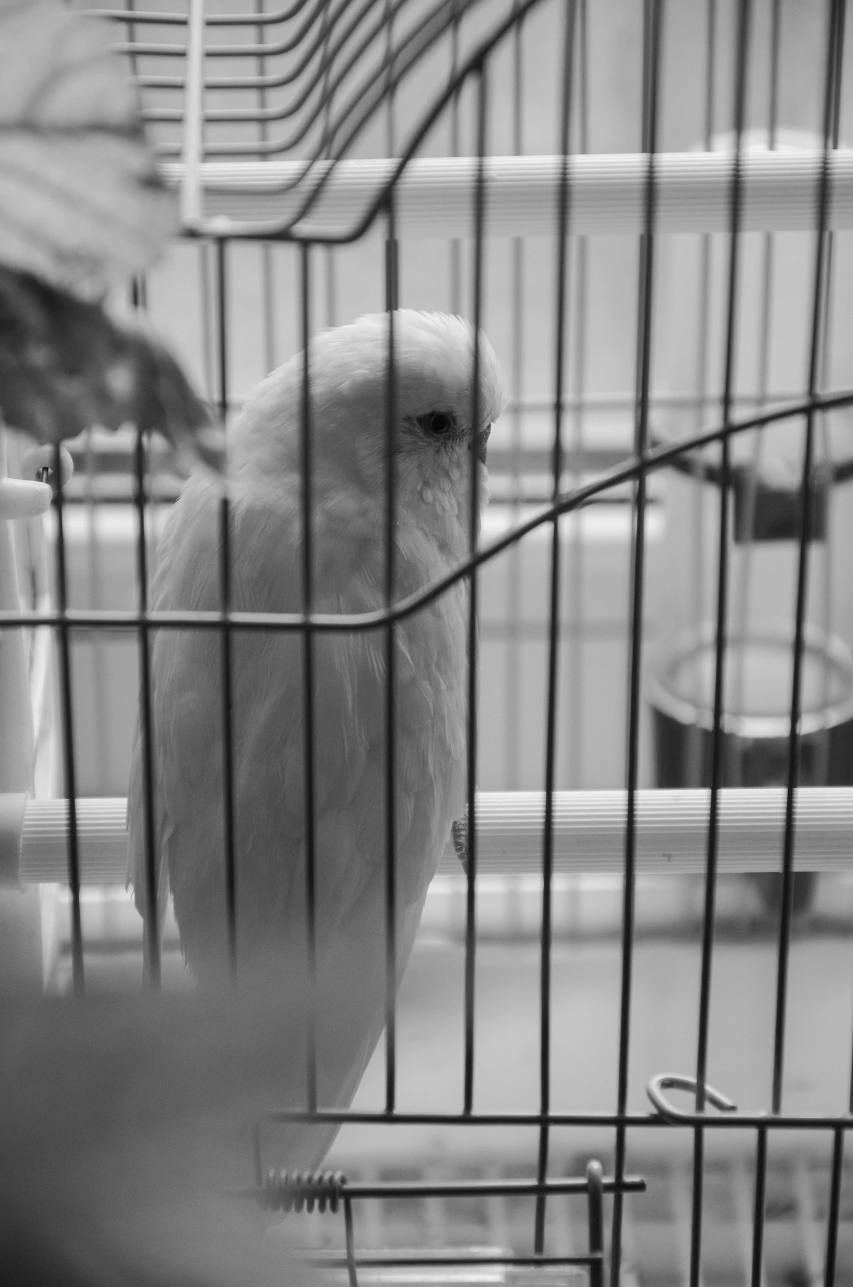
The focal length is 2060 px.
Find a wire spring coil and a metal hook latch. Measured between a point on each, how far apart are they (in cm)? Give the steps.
Wire spring coil: pixel (302, 1191), depth ≈ 36.0 cm
Metal hook latch: pixel (691, 1089), depth ≈ 36.8 cm
Offset in the image plane ≈ 7.1 cm
Depth offset = 36.8 - 36.0 = 0.8 cm
Distance = √(offset in the image plane² + depth offset²) = √(7.1² + 0.8²) = 7.1 cm
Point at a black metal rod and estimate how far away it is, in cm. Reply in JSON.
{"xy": [471, 582], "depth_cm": 34.1}
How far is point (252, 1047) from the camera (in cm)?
20.1
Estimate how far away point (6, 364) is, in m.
0.23
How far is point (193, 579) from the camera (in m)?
0.40
